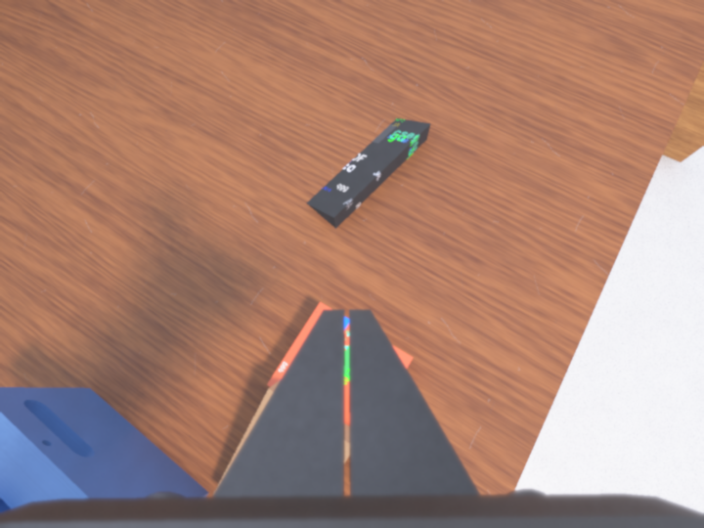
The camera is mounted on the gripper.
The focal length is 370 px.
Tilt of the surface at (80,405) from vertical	0 deg
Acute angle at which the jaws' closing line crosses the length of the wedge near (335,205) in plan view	47 deg
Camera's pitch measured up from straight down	19 deg
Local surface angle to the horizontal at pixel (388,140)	31 deg
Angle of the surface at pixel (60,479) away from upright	89 deg
